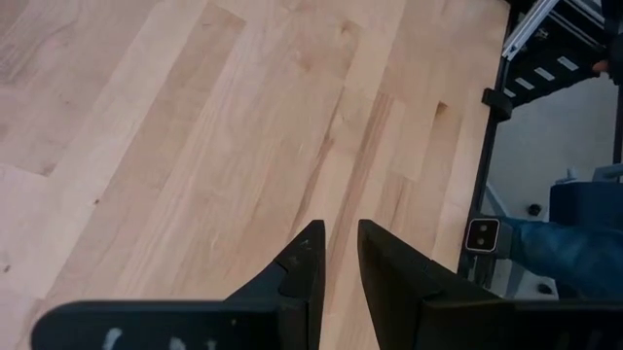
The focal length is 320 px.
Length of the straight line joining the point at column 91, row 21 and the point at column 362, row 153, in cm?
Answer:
It's about 32.8 cm.
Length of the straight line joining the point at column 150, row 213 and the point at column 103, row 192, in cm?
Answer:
It's about 4.7 cm.
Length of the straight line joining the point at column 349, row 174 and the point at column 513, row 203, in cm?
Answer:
It's about 149.8 cm.
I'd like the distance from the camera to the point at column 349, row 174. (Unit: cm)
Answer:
38.8 cm, roughly.
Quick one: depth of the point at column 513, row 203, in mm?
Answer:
Its depth is about 1545 mm.
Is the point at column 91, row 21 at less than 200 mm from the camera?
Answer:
No.
